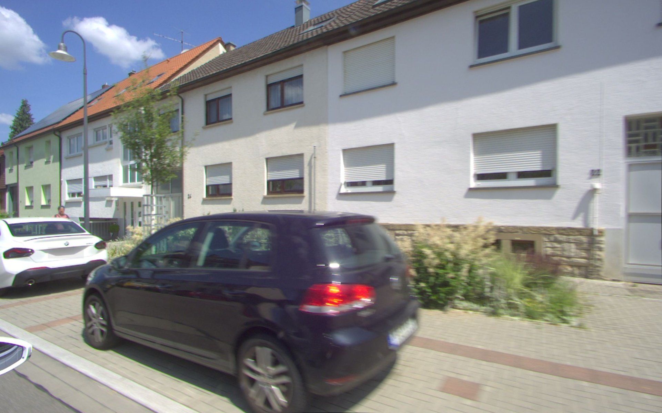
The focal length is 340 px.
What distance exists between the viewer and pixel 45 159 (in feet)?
78.9

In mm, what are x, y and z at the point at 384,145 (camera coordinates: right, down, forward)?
(1549, -1885, 9784)

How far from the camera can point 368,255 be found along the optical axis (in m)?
3.09

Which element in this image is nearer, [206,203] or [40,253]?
[40,253]

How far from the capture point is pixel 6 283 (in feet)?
19.5

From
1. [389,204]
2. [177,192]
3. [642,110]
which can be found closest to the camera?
[642,110]

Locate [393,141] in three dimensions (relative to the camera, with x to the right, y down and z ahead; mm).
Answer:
(1760, -1941, 9556)

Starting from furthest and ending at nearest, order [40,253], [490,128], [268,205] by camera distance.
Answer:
[268,205] → [490,128] → [40,253]

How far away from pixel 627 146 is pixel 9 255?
38.9ft

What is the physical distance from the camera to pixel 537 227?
7.62 meters

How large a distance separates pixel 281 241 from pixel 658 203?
7987mm

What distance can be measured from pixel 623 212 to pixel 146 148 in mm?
9674

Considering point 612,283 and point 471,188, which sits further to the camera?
point 471,188

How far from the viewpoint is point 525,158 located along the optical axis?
25.8 ft

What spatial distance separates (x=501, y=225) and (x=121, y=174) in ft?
61.1

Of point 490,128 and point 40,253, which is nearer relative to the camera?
point 40,253

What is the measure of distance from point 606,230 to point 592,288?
139 centimetres

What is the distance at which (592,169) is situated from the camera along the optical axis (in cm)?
709

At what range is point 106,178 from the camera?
19339 millimetres

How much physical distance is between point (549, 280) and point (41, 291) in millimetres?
9056

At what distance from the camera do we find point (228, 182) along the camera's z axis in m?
13.6

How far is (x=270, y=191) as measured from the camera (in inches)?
490

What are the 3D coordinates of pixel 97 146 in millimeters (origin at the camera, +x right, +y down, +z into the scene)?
(-13652, -3735, 19779)
